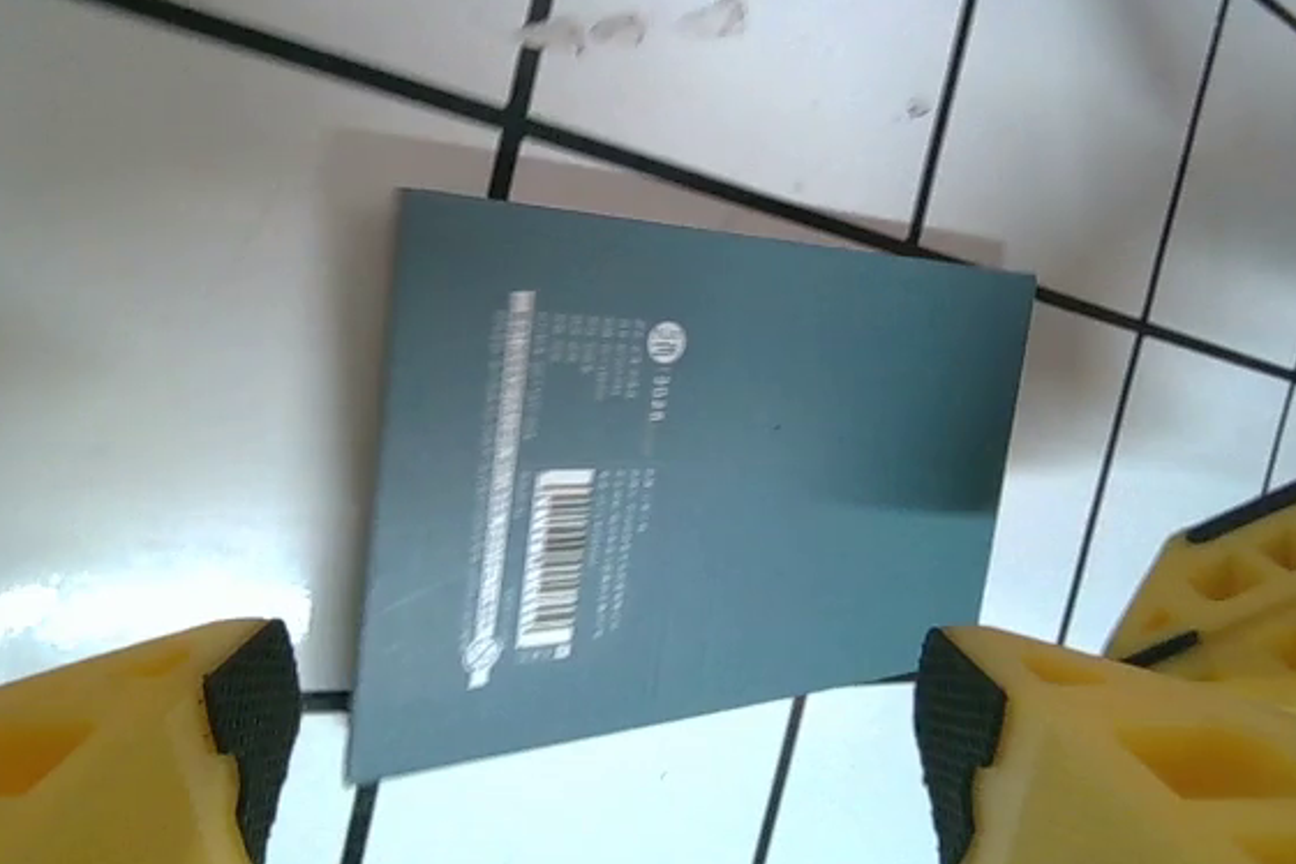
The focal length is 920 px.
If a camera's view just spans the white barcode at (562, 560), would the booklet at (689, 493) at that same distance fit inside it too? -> no
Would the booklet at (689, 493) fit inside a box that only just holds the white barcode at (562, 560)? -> no
